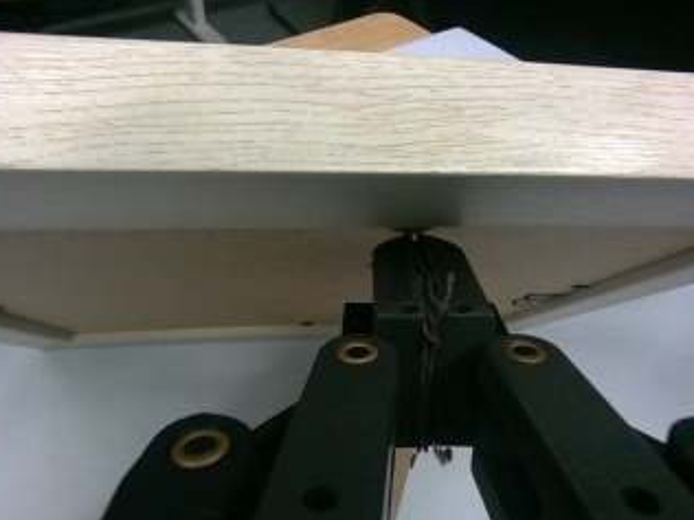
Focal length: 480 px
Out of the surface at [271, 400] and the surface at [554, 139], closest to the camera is the surface at [554, 139].
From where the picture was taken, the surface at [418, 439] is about 8.2 cm away.
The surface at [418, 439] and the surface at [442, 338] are 1.9 cm apart.
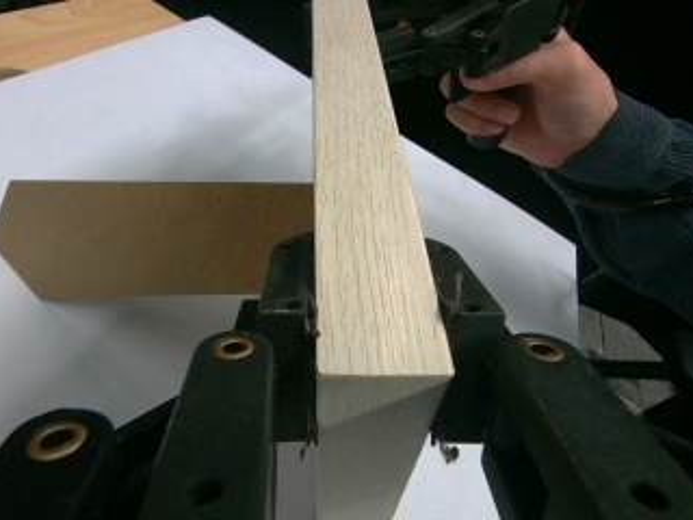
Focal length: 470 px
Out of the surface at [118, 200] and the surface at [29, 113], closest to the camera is the surface at [118, 200].
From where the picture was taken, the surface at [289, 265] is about 9.5 cm away.
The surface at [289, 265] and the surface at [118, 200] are 15.8 cm apart.
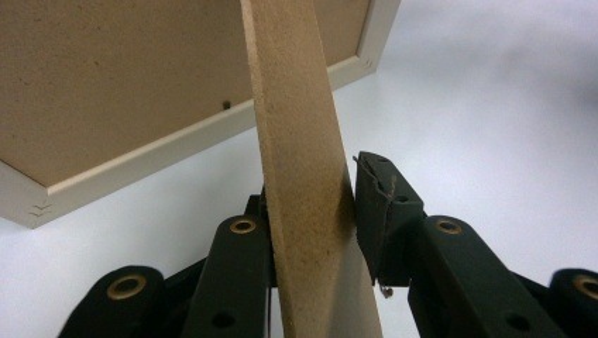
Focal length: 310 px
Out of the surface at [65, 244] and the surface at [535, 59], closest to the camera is the surface at [65, 244].
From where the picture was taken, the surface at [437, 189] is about 19.6 cm away.
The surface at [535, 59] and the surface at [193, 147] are 28.4 cm apart.
